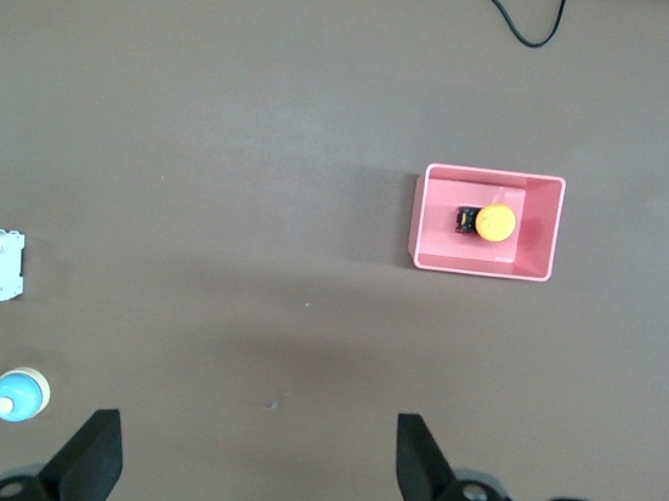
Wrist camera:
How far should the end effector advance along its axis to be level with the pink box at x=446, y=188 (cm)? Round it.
40cm from the fingertips.
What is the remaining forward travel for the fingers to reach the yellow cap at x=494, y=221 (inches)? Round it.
The yellow cap at x=494, y=221 is 12in ahead.
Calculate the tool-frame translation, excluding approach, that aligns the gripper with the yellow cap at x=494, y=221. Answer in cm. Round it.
It's 21cm to the right and 6cm up in the gripper's frame.
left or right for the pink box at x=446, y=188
I'm going with right.
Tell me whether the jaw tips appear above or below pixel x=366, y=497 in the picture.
The jaw tips appear above pixel x=366, y=497 in the picture.
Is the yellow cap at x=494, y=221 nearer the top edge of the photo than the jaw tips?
Yes.
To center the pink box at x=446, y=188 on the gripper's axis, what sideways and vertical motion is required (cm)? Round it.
To line the gripper up with the pink box at x=446, y=188 in its own frame, it should move 19cm to the right and 9cm up.
